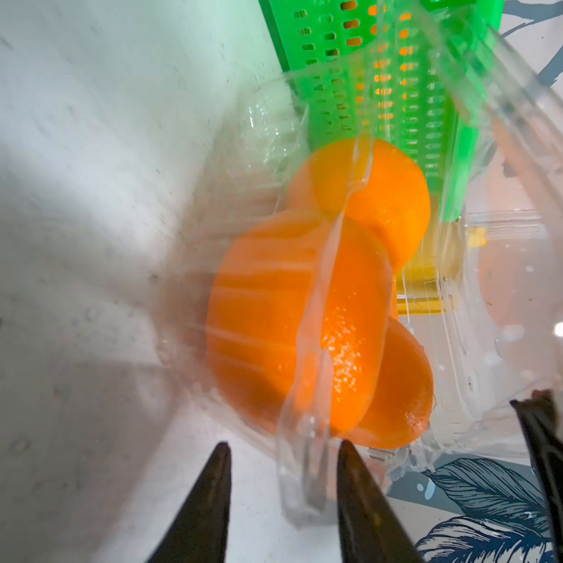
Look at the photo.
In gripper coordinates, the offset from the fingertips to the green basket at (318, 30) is twenty millimetres to the right, one hundred twenty-one millimetres up and one hundred forty-five millimetres forward.
